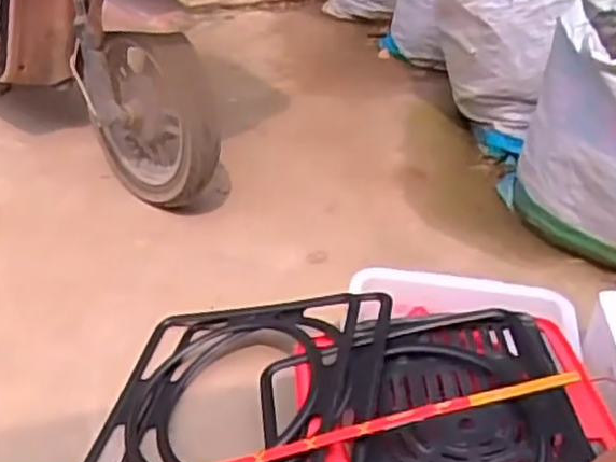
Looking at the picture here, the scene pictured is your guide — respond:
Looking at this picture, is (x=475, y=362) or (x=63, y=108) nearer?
(x=475, y=362)

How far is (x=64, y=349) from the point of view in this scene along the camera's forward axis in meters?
1.176

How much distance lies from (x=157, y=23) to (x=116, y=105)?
0.668 feet

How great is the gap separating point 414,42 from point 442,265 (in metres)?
0.868

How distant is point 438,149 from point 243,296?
62.7cm

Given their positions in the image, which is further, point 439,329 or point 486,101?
point 486,101

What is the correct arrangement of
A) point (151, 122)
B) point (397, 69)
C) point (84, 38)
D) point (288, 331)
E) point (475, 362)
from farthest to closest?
point (397, 69)
point (151, 122)
point (84, 38)
point (288, 331)
point (475, 362)

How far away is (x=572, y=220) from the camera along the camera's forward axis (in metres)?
1.351

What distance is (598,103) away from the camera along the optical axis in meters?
1.158

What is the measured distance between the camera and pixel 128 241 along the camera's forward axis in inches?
56.19

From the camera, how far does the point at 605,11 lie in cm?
129.9

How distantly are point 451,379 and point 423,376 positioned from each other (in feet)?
0.112

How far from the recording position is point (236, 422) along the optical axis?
1.031 metres

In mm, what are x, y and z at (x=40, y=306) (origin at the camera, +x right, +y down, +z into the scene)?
(-452, 128, 1253)

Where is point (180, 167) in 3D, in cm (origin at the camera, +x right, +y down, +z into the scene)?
(-23.9, -11.9, 140.2)

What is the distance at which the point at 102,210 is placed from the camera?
4.896ft

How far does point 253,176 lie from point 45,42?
1.736 feet

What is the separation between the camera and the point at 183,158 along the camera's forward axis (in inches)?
54.39

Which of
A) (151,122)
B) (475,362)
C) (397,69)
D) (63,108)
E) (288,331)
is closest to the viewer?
(475,362)

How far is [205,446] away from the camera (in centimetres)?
100.8

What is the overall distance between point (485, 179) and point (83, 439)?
3.137 feet

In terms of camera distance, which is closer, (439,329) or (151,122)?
(439,329)

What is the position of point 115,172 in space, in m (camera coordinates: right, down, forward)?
(-0.404, -0.122, 1.559)
